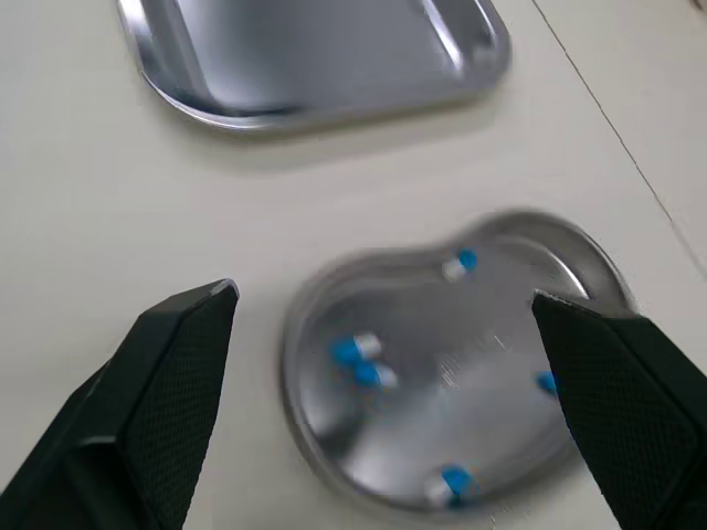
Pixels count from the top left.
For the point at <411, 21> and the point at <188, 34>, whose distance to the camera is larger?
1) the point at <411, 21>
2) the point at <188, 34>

1

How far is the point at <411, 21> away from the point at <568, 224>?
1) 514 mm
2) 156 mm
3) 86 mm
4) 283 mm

2

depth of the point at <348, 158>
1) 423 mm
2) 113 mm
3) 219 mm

3

